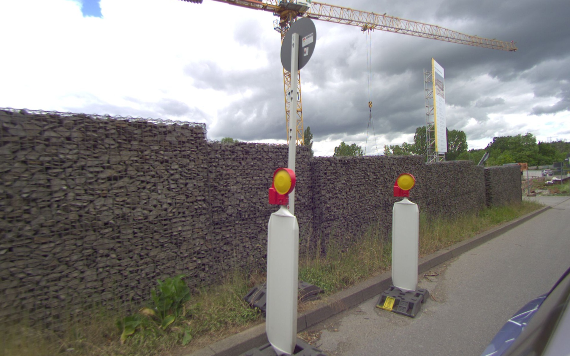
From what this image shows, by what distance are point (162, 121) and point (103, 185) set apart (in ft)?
3.05

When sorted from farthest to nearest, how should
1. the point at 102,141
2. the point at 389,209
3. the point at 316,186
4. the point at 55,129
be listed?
the point at 389,209 > the point at 316,186 > the point at 102,141 > the point at 55,129

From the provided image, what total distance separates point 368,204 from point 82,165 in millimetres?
4629

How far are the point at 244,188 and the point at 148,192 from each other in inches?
51.8

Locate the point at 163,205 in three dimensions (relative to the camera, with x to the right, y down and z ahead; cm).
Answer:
(-125, 31, 314)

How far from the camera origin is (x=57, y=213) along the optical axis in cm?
252

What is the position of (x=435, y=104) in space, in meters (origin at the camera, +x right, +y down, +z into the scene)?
(9.27, -4.03, 17.70)

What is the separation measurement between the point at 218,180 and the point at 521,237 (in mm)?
7785

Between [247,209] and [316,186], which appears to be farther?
[316,186]

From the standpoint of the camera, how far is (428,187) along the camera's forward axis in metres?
7.44

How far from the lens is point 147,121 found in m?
3.31

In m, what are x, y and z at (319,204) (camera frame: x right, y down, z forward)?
(0.64, 0.48, 4.89)

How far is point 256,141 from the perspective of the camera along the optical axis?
4.14m

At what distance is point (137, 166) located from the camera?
9.79 feet

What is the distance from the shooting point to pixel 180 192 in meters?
3.26

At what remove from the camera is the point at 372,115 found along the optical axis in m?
46.8

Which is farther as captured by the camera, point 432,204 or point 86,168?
point 432,204

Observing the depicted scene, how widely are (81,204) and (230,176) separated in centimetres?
171

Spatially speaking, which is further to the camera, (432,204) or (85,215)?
(432,204)

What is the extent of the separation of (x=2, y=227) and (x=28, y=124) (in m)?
0.81

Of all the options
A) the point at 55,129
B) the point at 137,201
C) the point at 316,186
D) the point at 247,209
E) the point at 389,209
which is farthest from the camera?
the point at 389,209

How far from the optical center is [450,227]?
7004 mm

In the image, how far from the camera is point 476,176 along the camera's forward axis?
10.0m
